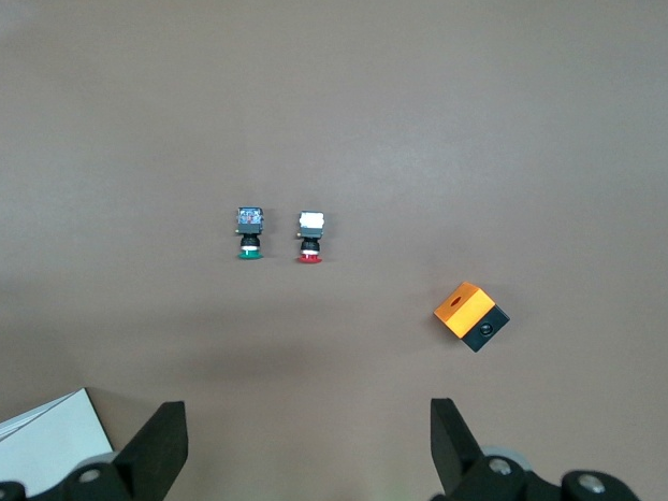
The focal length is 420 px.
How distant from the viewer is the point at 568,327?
673 millimetres

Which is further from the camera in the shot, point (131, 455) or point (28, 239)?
point (28, 239)

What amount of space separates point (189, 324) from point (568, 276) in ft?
2.042

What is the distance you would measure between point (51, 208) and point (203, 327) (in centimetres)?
31.3

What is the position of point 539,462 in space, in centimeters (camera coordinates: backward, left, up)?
(-69.0, -34.8, -35.9)

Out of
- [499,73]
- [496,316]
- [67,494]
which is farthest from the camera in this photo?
[499,73]

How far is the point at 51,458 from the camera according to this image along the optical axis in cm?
56.0

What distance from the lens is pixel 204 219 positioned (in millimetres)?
669

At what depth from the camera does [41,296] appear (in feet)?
2.229

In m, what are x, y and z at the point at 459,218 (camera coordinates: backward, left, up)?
(-0.663, -0.200, 0.050)

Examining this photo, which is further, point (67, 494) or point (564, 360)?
point (564, 360)

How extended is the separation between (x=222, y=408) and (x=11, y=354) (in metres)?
0.363

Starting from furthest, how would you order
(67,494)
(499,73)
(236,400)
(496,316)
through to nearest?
(236,400)
(499,73)
(496,316)
(67,494)

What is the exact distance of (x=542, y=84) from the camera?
25.43 inches

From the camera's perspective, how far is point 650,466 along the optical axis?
2.255 feet

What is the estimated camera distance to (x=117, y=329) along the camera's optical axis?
682 mm

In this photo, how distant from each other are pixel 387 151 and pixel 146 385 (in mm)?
551

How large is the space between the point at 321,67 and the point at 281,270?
32.5 cm

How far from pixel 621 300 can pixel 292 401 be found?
22.19 inches

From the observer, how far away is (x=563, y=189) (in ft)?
2.156

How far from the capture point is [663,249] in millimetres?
661

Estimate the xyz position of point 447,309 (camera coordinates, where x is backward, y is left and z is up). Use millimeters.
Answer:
(-637, -174, -90)

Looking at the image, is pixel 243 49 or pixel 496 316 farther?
pixel 243 49
